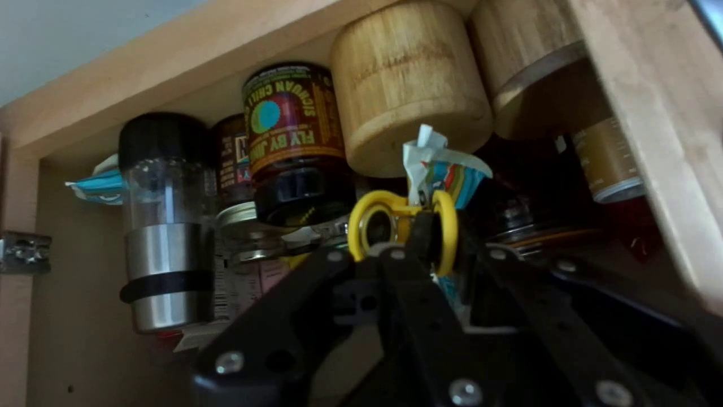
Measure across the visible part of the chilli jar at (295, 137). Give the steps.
True span ≈ 10.5 cm
Edges: (284, 62), (309, 225)
Span in the image = √((309 − 284)² + (225 − 62)²) = 165 px
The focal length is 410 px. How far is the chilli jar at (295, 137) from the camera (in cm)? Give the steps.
Depth = focal length × true span / span in the image = 410 × 10.5 / 165 = 26.1 cm
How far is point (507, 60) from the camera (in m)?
0.221
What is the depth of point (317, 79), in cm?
26.2
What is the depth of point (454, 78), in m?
0.217
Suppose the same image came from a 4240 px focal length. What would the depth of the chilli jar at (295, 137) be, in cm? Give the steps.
Depth = focal length × true span / span in the image = 4240 × 10.5 / 165 = 269.8 cm
